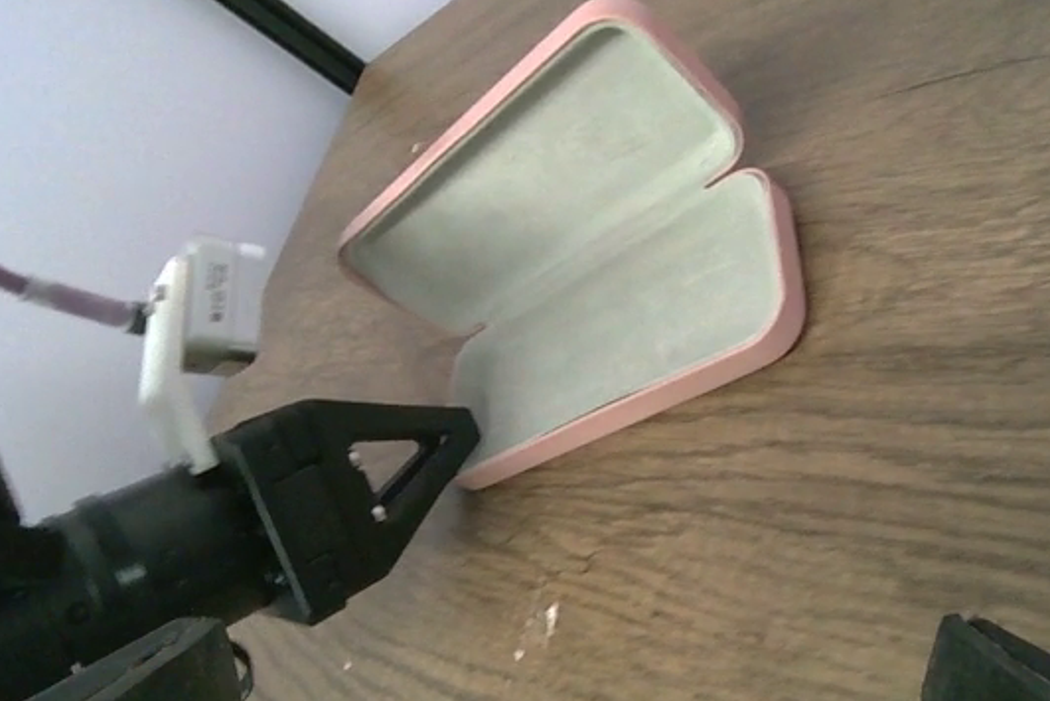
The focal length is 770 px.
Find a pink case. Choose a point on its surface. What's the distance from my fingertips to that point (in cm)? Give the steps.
Where the fingertips would meet: at (581, 667), depth ≈ 9.5 cm
Pink case: at (456, 241), depth ≈ 31.1 cm
Ahead = object depth − fingertip depth = 31.1 − 9.5 = 21.6 cm
Right of the fingertips ≈ -4.7 cm
Down from the fingertips ≈ -9.4 cm
Straight-line distance = √(ahead² + right² + down²) = √(21.6² + (-4.7)² + (-9.4)²) = 24.0 cm
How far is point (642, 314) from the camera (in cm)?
26.5
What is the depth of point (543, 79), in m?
0.242
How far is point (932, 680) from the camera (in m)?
0.092
